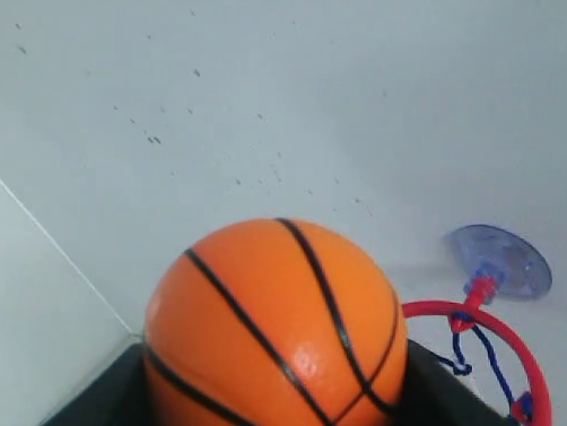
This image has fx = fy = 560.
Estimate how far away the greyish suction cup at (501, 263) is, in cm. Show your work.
Physical size ≈ 3.7 cm
Opposite edges: (458, 263), (547, 263)
Size in the image = 547 − 458 = 89 px
Depth = focal length × physical size ÷ size in the image = 560 × 3.7 ÷ 89 = 23.3 cm
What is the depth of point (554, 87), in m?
0.161
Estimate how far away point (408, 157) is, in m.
0.218
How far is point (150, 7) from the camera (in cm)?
26.5
